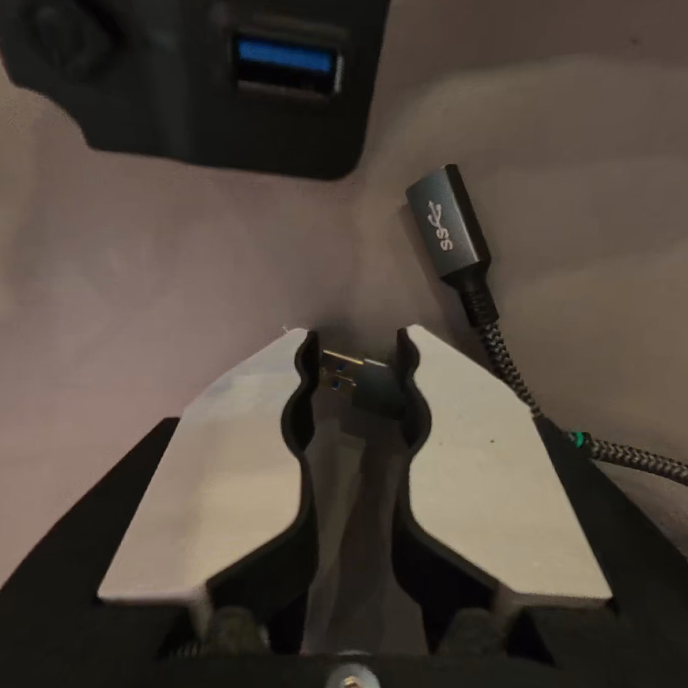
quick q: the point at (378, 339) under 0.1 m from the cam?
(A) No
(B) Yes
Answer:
A
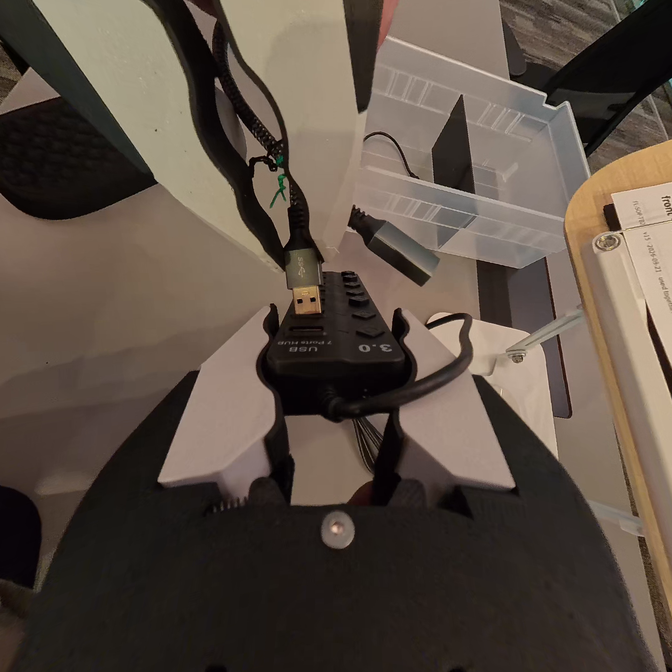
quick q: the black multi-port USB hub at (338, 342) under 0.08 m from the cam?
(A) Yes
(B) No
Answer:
B
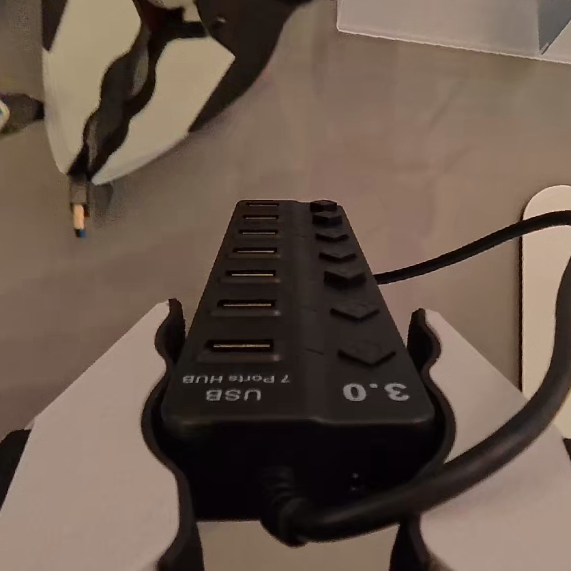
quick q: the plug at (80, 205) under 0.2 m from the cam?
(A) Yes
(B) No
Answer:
B
